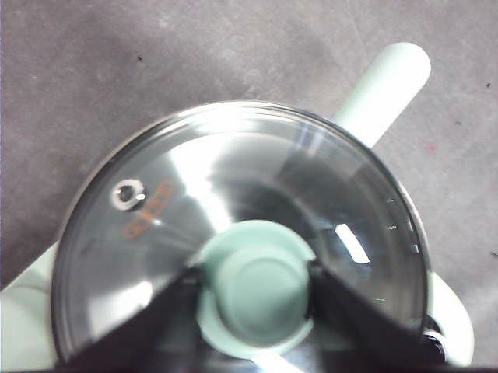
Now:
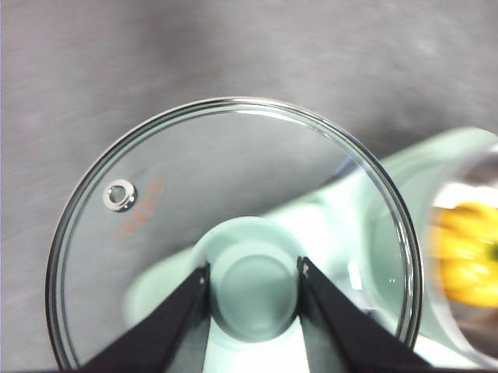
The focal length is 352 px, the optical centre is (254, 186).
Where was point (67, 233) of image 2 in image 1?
moved
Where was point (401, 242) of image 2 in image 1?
moved
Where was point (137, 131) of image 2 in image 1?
moved
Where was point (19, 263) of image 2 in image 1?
out of view
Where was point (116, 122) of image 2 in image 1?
out of view
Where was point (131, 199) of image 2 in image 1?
moved
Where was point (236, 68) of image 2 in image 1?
out of view
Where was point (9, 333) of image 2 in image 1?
out of view
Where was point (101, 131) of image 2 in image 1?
out of view
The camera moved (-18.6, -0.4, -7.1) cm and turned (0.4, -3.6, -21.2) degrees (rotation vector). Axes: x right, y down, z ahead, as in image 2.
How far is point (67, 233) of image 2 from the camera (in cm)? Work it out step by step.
In image 1: it moved, so can't triangulate
Depth by eye ≈ 14.1 cm
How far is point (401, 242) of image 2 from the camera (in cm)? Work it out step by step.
In image 1: it moved, so can't triangulate
Depth by eye ≈ 15.6 cm
